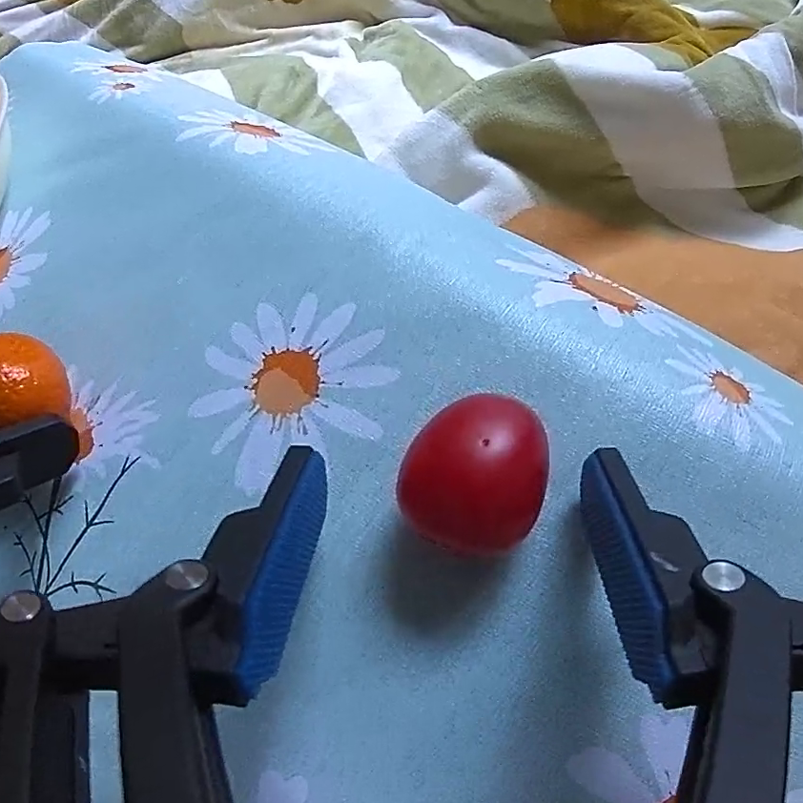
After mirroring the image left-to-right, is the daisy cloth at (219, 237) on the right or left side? Right.
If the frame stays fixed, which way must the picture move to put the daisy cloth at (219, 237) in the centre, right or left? Right.
